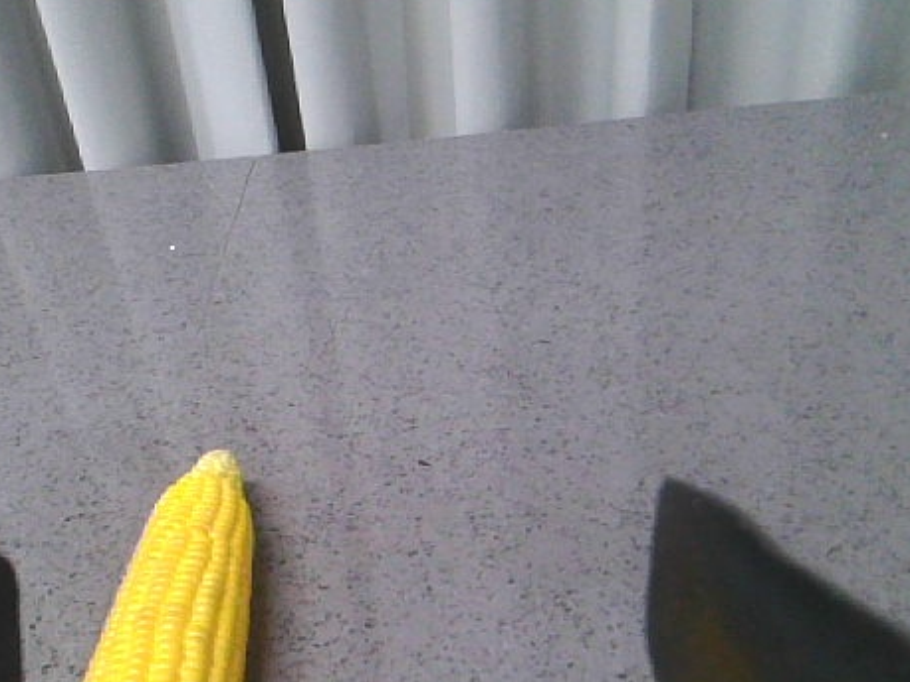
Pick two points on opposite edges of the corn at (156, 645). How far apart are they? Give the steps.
Actual span: about 4.6 cm
Opposite edges: (104, 630), (242, 670)
Span in pixels = sqrt((242 - 104)^2 + (670 - 630)^2) = 144 px
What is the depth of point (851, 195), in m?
0.57
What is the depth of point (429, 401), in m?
0.46
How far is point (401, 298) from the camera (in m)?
0.54
